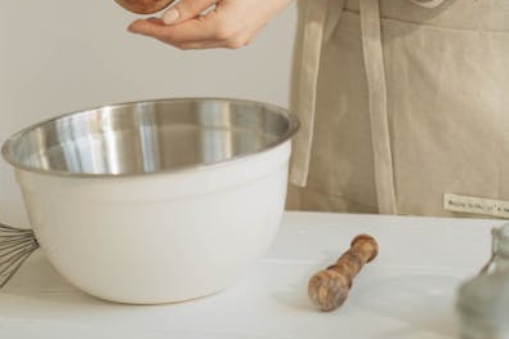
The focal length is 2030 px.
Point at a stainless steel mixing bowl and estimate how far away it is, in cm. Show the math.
Location: (155, 193)
Endpoints: (26, 206), (286, 178)
Size in pixels = √((286 - 26)² + (206 - 178)²) = 262 px
True size ≈ 21.3 cm
Depth = focal length × true size / size in pixels = 2030 × 21.3 / 262 = 165.0 cm
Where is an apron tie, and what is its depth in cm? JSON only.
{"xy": [371, 47], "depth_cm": 204.5}
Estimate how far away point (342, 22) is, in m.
2.100
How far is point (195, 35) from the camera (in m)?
1.778
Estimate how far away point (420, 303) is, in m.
1.640
